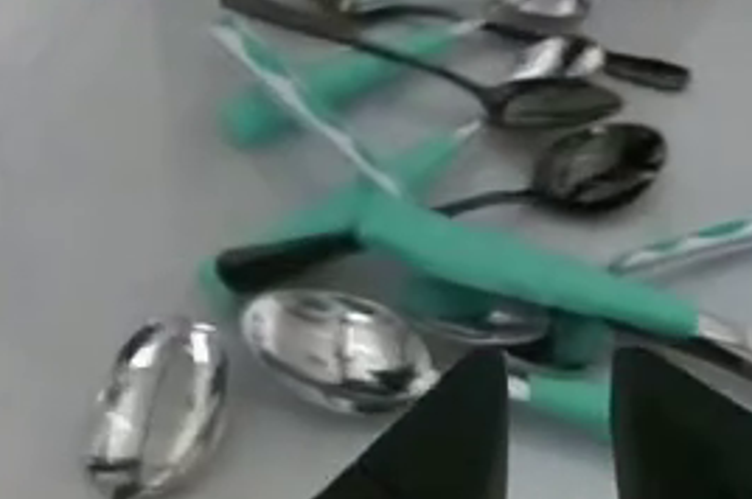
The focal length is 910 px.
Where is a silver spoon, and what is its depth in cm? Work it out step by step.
Location: (161, 402)
Edge pixels: (94, 424), (216, 446)
Apparent size = √((216 − 94)² + (446 − 424)²) = 124 px
Actual size ≈ 3.2 cm
Depth = focal length × actual size / apparent size = 910 × 3.2 / 124 = 23.5 cm
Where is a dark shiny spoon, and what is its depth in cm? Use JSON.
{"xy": [596, 166], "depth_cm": 32.9}
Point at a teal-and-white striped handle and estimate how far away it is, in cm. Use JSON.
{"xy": [242, 40], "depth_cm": 34.3}
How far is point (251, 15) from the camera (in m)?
0.40
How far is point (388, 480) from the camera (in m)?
0.07
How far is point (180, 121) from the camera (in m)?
0.35
